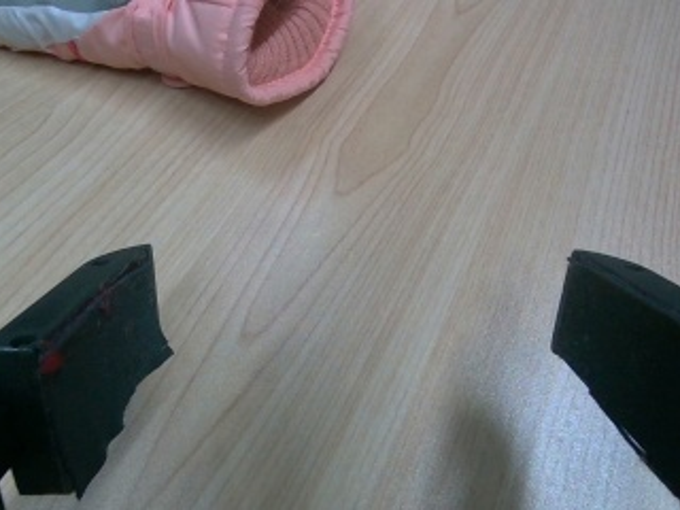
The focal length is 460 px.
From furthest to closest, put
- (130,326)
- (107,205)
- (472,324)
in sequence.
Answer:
(107,205) > (472,324) > (130,326)

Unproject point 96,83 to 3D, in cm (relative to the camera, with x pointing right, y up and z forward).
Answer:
(-10.8, 7.6, 19.8)

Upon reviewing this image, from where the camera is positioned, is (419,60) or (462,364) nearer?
(462,364)

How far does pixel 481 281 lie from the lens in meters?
0.138

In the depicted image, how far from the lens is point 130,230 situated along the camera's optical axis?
0.150 meters

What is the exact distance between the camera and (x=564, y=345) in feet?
0.310

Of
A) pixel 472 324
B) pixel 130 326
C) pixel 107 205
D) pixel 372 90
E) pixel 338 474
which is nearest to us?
pixel 130 326

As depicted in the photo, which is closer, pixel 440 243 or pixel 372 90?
pixel 440 243

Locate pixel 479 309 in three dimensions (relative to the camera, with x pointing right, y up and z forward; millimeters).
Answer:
(39, -15, 133)

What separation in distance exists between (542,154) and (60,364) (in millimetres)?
162

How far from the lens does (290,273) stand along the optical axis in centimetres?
14.0

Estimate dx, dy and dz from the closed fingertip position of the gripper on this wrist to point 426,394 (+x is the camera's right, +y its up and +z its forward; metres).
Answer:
(0.019, -0.028, 0.005)

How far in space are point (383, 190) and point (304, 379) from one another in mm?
71

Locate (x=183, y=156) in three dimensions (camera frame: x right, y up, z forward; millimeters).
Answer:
(-59, 37, 170)

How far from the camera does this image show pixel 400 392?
0.119m

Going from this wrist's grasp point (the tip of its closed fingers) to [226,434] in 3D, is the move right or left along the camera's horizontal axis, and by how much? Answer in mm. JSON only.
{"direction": "left", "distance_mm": 32}

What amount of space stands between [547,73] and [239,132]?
0.129 metres

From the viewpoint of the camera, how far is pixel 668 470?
0.231 ft

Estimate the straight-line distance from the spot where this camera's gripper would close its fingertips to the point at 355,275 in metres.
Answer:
0.026

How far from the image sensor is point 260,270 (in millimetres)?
140

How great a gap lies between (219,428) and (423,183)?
10.1 centimetres

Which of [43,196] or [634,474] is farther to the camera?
[43,196]

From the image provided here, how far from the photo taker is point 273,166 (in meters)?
0.166

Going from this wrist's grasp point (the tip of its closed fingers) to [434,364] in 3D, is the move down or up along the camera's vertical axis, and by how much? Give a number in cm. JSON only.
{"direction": "down", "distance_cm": 2.1}

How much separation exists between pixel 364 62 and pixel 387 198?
79 millimetres

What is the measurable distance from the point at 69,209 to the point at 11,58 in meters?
0.116

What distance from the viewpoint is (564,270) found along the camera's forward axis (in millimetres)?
140
